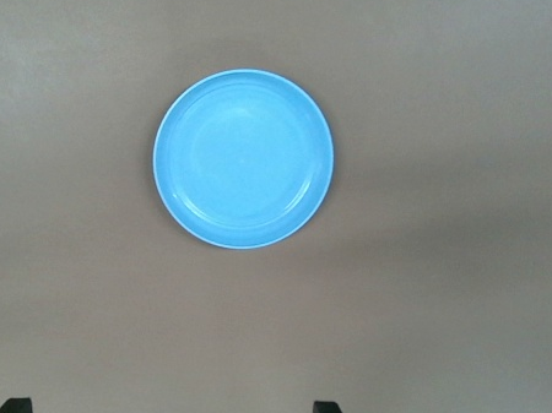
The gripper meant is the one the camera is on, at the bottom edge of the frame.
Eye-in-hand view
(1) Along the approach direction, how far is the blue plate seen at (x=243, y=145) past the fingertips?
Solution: 382 mm.
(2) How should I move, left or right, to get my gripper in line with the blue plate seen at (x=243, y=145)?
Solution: Right.
